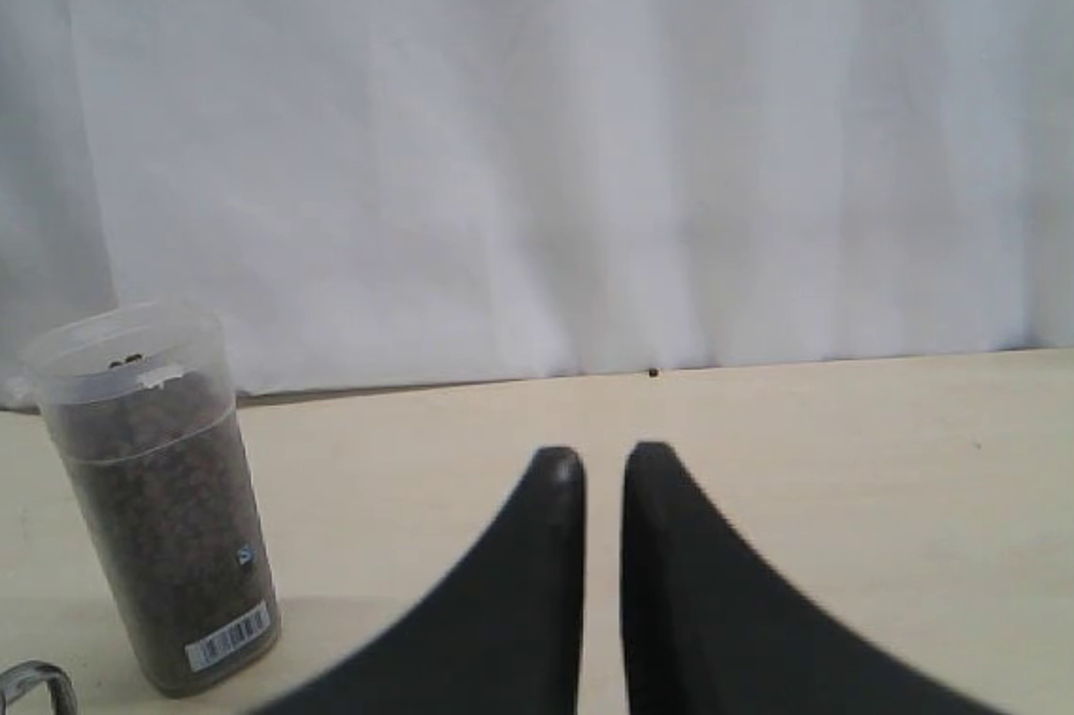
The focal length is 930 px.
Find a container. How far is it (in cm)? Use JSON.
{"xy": [159, 489], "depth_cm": 40.2}
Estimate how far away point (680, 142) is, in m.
0.667
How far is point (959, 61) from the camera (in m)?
0.645
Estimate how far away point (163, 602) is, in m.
0.420
